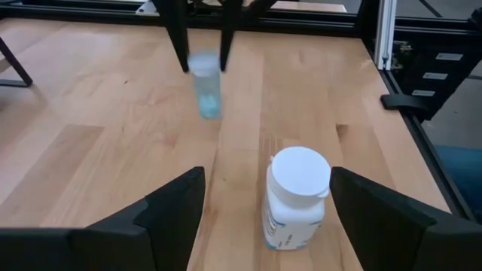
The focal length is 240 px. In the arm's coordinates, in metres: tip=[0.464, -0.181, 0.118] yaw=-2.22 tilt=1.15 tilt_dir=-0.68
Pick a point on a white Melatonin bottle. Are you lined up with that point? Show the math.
White Melatonin bottle: at (297, 197)
Spot straight below the gripper: (246, 269)
Error right in the image ~ 0.025 m
Error up in the image ~ 0.015 m
Image right, in the arm's axes = (cos(yaw), sin(yaw)) = (cos(-2.22), sin(-2.22)) = (-0.605, -0.797)
Image up, in the arm's axes = (-sin(yaw), cos(yaw)) = (0.797, -0.605)
Move = error right * image right + error up * image up = 0.025 * (-0.605, -0.797) + 0.015 * (0.797, -0.605) = (-0.003, -0.029) m
Target = tip + move = (0.464, -0.181) + (-0.003, -0.029) = (0.461, -0.210) m
Distance to move = sqrt((-0.003)**2 + (-0.029)**2) = 0.029 m
Lined up (within 0.02 m)? 0.029 >= 0.02, so no
